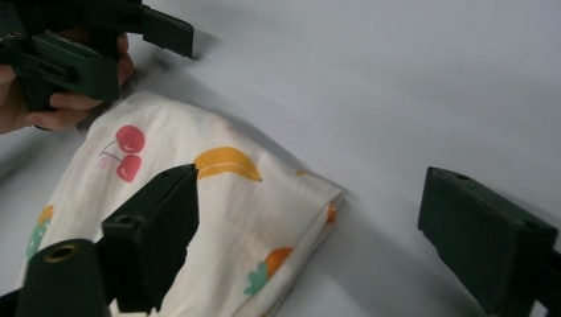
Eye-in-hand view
**Question:** What's the z-distance of the spot at (103, 172) from the camera? Tell me briefly.
**Answer:** Around 15.7 cm.

**Question:** Quick sanity check: the spot at (310, 225) more than 20 cm out from the camera? Reply YES or NO.
**Answer:** NO.

**Question:** Depth check: which is nearer the camera, the spot at (406, 229) or the spot at (19, 234)? Tell me briefly.
**Answer:** Going with the spot at (406, 229).

**Question:** Based on this photo, what's the distance between the spot at (418, 200) and the spot at (406, 229)? Tell me briefly.
**Answer:** About 1.3 cm.

**Question:** Camera-to-spot at (375, 167) range? Answer in a sentence.
**Answer:** Its depth is about 12.6 cm.

**Question:** The spot at (418, 200) is how far from the camera? Tell me briefly.
**Answer:** Roughly 11.2 cm from the viewpoint.

**Question:** Work out how far the spot at (356, 86) is from the camera's viewpoint. Tell me briefly.
**Answer:** Maybe 14.9 cm.

